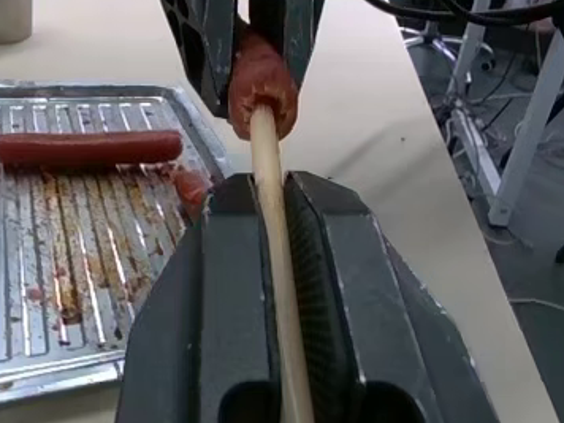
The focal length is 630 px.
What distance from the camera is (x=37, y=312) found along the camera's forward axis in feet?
0.73

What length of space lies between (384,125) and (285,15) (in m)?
0.25

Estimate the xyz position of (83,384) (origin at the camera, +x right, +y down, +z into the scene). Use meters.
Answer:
(-0.062, 0.054, 0.196)

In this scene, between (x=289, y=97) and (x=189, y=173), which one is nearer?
(x=289, y=97)

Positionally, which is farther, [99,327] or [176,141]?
[176,141]

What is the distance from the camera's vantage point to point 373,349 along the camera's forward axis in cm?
6.4

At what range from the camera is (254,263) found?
71mm

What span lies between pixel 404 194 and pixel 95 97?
0.20 m

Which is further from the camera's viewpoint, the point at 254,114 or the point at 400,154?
the point at 400,154

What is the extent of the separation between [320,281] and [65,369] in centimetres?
15.8

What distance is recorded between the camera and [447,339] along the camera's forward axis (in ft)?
0.22

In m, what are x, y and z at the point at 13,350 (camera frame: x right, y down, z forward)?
(-0.090, 0.047, 0.207)

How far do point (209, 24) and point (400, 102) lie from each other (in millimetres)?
319

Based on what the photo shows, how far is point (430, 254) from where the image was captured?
11.61 inches

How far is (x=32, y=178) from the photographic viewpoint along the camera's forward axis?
0.29 m

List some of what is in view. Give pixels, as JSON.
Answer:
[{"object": "wooden skewer", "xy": [274, 247]}]

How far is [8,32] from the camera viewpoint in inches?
17.95

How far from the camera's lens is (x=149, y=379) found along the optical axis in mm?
63
